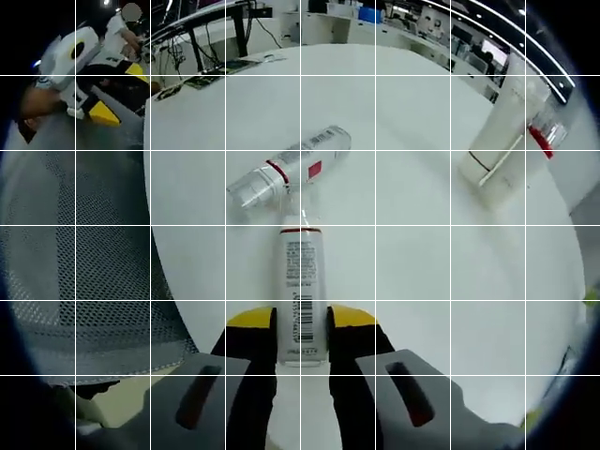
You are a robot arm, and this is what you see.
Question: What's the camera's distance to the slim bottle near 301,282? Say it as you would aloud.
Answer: Twelve centimetres.

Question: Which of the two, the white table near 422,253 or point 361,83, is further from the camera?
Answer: Point 361,83.

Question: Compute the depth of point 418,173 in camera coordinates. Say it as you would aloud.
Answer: Twenty centimetres.

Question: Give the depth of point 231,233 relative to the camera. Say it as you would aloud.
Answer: Sixteen centimetres.

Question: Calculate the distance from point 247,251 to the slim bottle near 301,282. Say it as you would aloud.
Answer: Six centimetres.

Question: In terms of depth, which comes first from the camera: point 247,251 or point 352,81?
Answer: Point 247,251.

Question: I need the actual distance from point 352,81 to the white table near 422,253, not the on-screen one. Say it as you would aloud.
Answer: Thirty-four centimetres.

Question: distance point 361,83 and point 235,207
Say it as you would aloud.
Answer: Thirty-four centimetres.

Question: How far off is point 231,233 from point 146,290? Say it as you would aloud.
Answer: Ten centimetres.

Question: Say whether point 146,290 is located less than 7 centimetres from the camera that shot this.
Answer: No.

